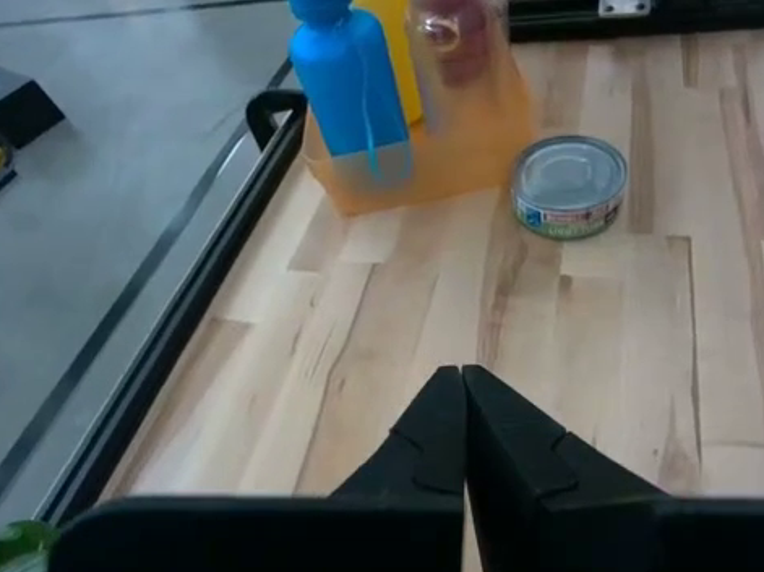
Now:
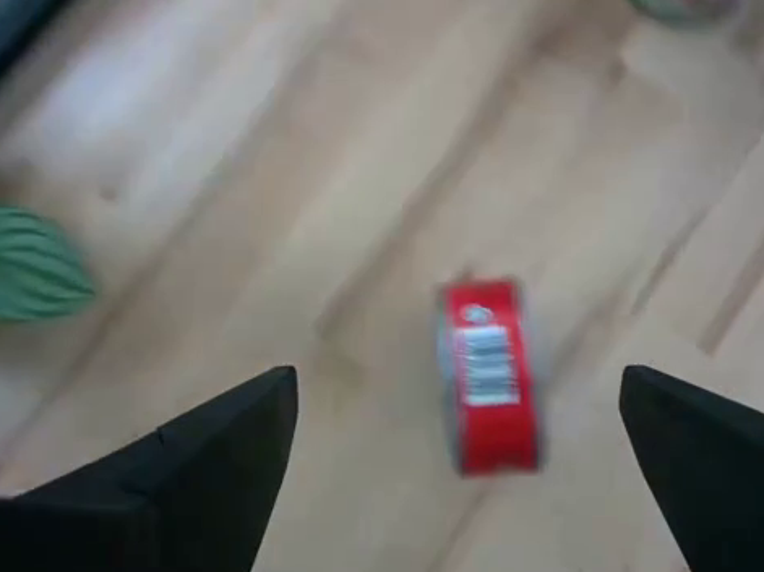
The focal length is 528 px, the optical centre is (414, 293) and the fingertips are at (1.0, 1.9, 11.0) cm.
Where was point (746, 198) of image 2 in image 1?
[718, 317]
